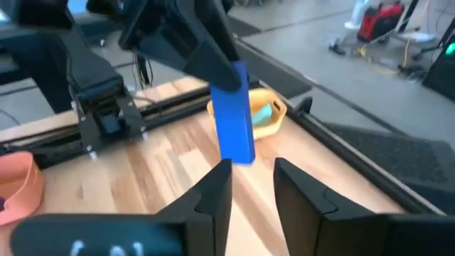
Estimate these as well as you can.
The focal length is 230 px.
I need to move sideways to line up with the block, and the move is 0.8 centimeters to the left.
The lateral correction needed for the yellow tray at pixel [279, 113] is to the right.
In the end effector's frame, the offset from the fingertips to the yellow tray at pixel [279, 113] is 9.3 centimeters to the right, 8.8 centimeters down and 38.4 centimeters forward.
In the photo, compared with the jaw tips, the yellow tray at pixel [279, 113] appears higher.
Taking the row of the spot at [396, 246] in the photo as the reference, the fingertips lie above it.
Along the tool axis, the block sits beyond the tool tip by 7.4 centimeters.
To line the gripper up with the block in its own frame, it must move 0.2 centimeters up.
